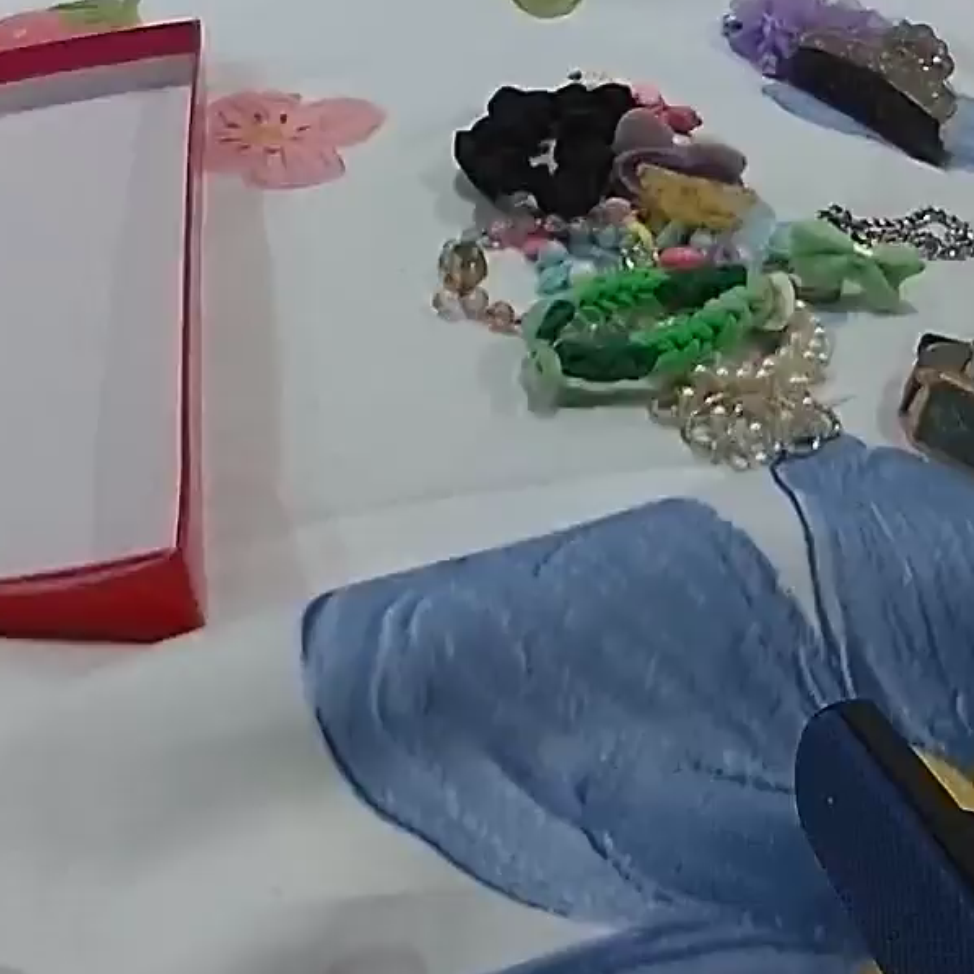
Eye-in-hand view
The real width of the black scrunchie is roughly 5.5 cm.
The range from the camera to the black scrunchie is 34.2 cm.
